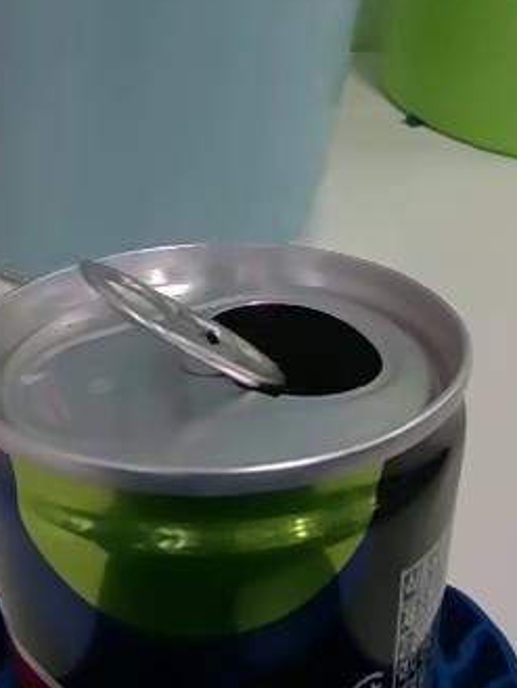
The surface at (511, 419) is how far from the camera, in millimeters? 243 millimeters
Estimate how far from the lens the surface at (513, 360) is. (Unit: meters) 0.264 meters
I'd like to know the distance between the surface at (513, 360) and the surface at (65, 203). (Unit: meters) 0.148 meters
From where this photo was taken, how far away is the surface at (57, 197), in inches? 9.5 inches
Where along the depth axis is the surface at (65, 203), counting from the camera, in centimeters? 24.3 centimeters
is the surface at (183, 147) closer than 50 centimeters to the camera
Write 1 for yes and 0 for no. 1
